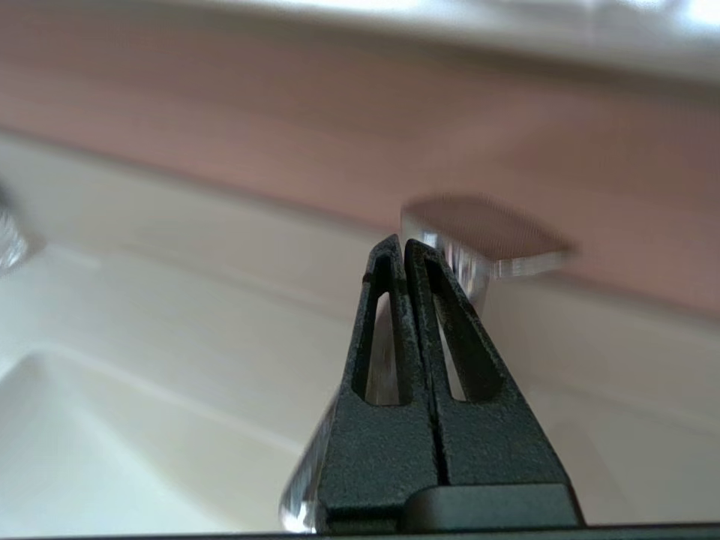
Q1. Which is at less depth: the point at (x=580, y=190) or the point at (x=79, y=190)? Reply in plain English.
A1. It looks like the point at (x=580, y=190) is nearer.

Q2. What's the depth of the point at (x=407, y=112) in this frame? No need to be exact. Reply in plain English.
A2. The depth is 26 centimeters.

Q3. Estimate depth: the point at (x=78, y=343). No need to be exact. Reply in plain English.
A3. About 38 centimeters from the camera.

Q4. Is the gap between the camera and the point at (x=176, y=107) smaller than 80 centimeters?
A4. Yes.

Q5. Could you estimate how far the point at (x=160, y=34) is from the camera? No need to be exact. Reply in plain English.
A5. About 30 centimeters from the camera.

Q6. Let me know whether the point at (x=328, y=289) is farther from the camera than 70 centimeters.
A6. No.

